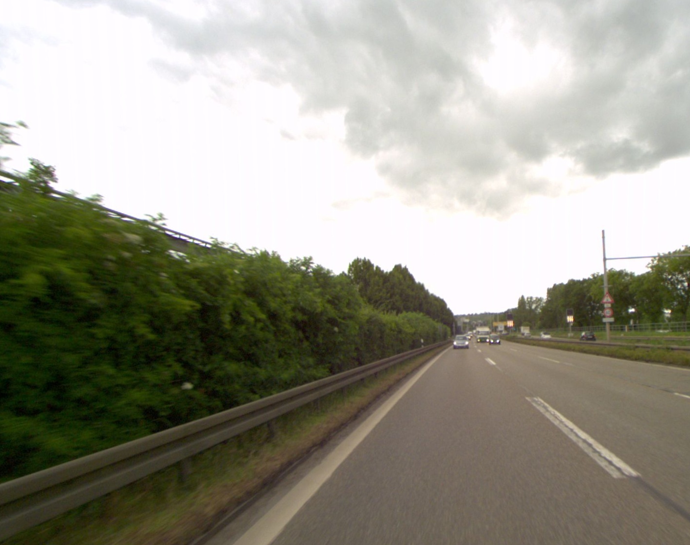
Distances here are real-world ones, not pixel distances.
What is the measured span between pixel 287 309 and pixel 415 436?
3.47 meters

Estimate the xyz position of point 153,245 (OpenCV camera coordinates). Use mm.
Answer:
(-1969, -234, 5652)

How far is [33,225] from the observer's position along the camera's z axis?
450 centimetres

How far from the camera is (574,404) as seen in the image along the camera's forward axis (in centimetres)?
824

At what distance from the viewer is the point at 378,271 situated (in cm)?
4843

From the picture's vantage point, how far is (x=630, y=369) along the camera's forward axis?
1430cm

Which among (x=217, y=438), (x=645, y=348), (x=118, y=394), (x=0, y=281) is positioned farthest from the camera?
(x=645, y=348)

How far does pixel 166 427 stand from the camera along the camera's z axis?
558 cm

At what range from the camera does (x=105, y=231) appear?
558 cm

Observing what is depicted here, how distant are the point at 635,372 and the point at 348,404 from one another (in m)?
10.8

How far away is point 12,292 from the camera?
384cm

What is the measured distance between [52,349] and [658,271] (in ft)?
206

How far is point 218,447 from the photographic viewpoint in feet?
16.2

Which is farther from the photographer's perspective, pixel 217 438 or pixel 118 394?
pixel 217 438

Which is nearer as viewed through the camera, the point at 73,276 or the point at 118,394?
the point at 73,276

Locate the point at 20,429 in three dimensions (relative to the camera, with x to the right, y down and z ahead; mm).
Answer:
(-2443, 1275, 4080)

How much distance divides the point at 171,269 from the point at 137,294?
138 cm

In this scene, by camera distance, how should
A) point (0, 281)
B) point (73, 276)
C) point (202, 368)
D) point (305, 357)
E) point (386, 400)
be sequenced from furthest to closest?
point (386, 400)
point (305, 357)
point (202, 368)
point (73, 276)
point (0, 281)

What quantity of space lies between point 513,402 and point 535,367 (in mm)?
9146

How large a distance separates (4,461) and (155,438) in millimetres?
1551

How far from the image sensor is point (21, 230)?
444cm

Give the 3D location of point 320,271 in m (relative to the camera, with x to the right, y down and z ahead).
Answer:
(-0.44, 0.02, 11.55)

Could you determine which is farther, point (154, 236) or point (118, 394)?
point (154, 236)
